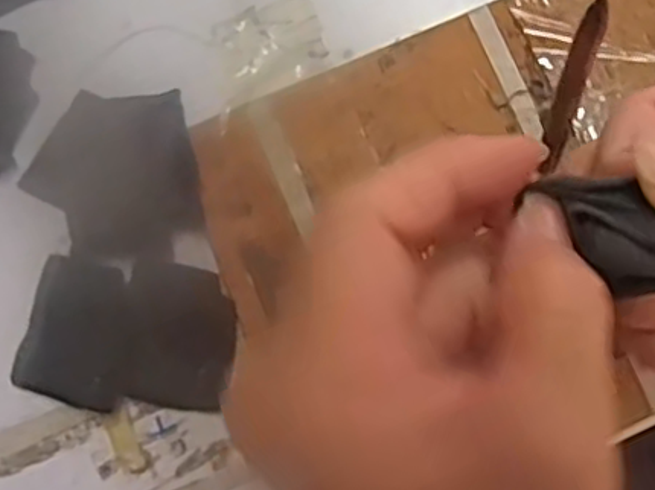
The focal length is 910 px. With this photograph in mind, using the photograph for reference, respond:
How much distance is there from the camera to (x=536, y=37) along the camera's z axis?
37.0 centimetres

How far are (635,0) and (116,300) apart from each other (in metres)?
0.246

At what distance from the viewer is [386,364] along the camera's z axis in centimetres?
16.1

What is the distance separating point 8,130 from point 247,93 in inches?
3.91

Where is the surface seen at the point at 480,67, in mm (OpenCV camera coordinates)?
(64, -74, 372)

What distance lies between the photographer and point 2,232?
0.400 m

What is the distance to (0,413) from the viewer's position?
395mm

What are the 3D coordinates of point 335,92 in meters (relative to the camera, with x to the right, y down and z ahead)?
(0.004, -0.064, 0.378)

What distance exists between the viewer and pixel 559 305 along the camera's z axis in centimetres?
16.4

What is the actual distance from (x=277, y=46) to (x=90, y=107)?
0.082 metres

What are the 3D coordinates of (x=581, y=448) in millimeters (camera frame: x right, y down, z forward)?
(44, 35, 160)

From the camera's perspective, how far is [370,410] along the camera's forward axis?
16.0 centimetres

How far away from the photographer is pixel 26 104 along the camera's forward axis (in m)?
0.402

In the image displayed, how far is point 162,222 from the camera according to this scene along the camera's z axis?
38.6 cm

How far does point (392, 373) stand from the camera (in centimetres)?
16.1
